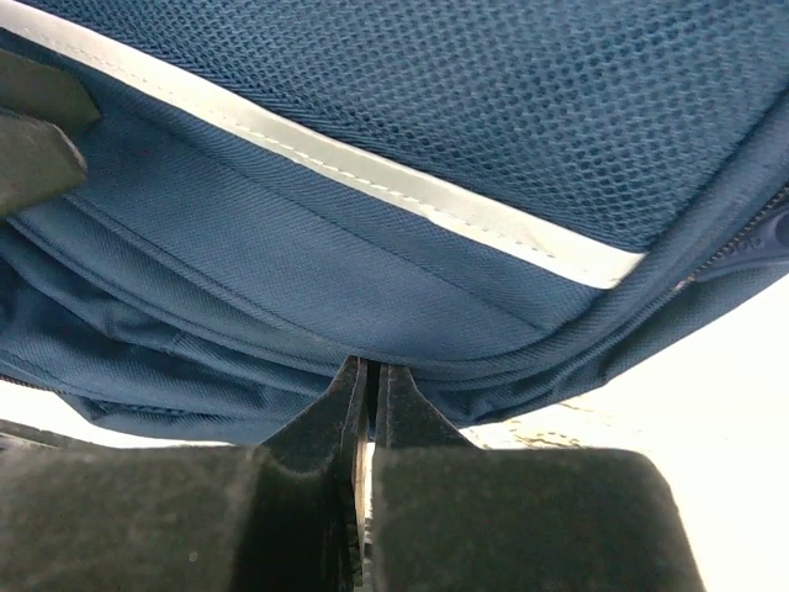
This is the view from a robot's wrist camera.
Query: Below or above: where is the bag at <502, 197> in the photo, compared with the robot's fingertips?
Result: above
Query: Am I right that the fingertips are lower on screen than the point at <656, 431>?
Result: no
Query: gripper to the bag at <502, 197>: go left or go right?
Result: right
